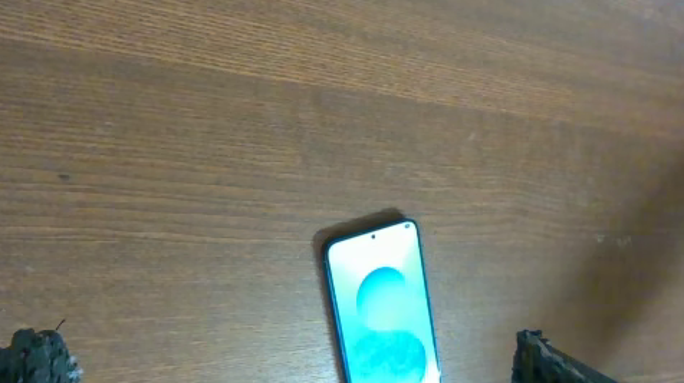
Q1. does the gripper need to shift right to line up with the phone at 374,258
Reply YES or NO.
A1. YES

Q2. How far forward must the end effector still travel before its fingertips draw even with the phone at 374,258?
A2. About 19.6cm, forward only.

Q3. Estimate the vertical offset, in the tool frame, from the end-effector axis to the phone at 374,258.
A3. It's 10.6cm down.

